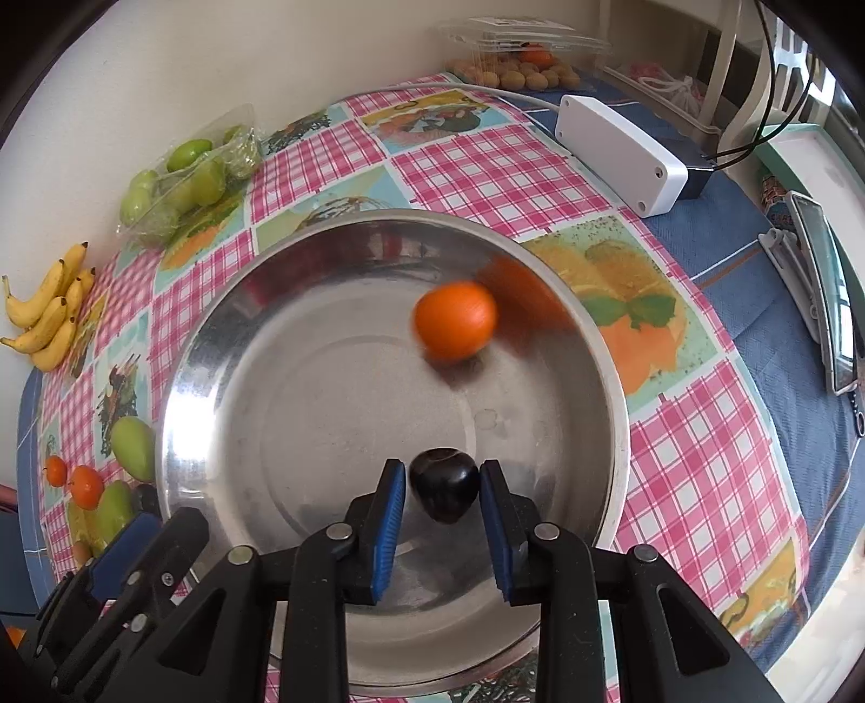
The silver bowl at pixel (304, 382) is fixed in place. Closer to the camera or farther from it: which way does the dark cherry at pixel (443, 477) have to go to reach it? farther
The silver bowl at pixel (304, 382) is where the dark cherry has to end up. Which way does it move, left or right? left
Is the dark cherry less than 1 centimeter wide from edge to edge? no
